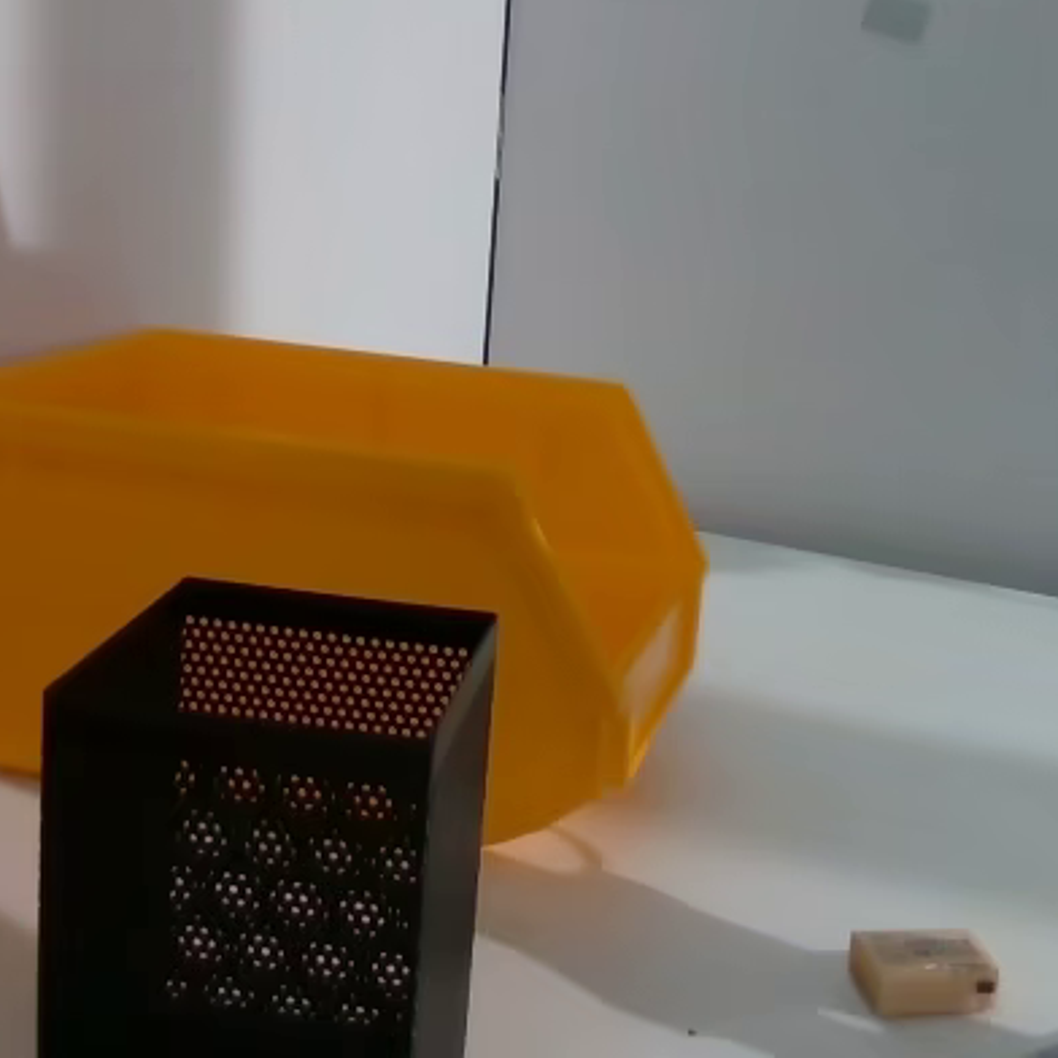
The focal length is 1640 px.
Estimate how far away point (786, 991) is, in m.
0.422
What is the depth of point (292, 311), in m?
0.705
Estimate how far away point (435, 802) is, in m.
0.296
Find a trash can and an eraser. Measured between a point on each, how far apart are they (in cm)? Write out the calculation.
Trash can: at (309, 546), depth ≈ 45.4 cm
Eraser: at (927, 967), depth ≈ 41.5 cm
Offset in the image plane ≈ 19.2 cm
Depth offset = 45.4 − 41.5 = 3.9 cm
Total distance = √(offset in the image plane² + depth offset²) = √(19.2² + 3.9²) = 19.6 cm
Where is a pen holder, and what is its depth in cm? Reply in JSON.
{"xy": [265, 846], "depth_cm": 29.7}
